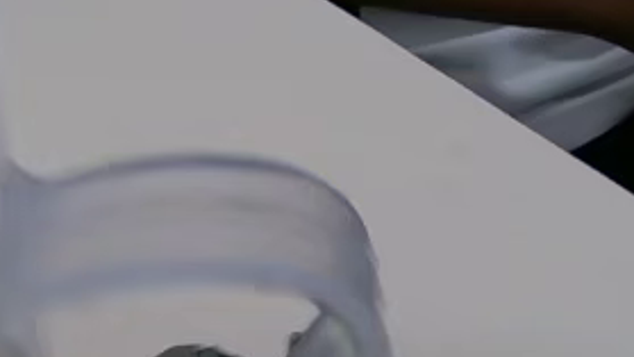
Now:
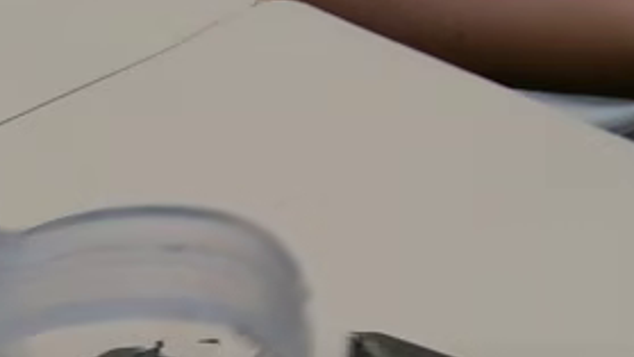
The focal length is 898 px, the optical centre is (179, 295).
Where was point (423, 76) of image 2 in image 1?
[291, 12]
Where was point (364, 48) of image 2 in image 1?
out of view
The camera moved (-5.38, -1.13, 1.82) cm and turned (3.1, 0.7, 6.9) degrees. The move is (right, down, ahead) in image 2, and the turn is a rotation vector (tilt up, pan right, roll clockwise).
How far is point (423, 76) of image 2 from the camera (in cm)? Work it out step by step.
In image 1: (291, 12)
Lens distortion: small
Without the rotation = (291, 12) rotated by (-3.1, -0.7, -6.9) degrees = (247, 54)
Parallax in x = 247 - 423 = -176 px
Pixels from centre = 247 - 179 = 68 px
Depth = (focal length · move right - pixels from centre · move ahead) / parallax = (898 · (-5.38) - 68 · 1.82) / (-176) = (-4831.24 - 123.76) / (-176) = -4955 / (-176) = 28.2 cm
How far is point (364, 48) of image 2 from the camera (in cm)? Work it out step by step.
In image 1: out of view, so can't triangulate
Depth by eye ≈ 29.6 cm
